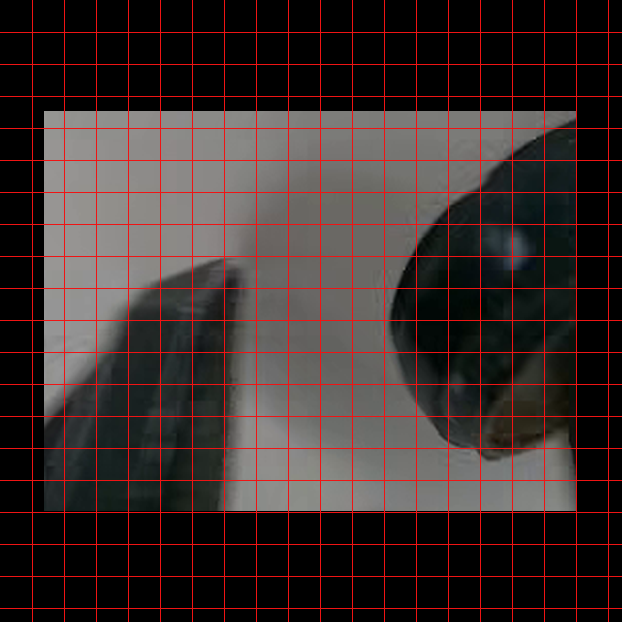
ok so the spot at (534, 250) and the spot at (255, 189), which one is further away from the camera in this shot the spot at (255, 189)
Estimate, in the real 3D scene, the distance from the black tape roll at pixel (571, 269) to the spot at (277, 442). 1.8 inches
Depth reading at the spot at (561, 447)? 4.0 inches
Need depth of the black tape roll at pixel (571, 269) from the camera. 3.0 inches
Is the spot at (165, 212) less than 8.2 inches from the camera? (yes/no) yes
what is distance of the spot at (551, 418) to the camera 3.8 inches
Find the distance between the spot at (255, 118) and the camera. 4.1 inches
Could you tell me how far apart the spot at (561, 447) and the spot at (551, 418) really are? 0.3 inches
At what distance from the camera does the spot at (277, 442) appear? 4.1 inches
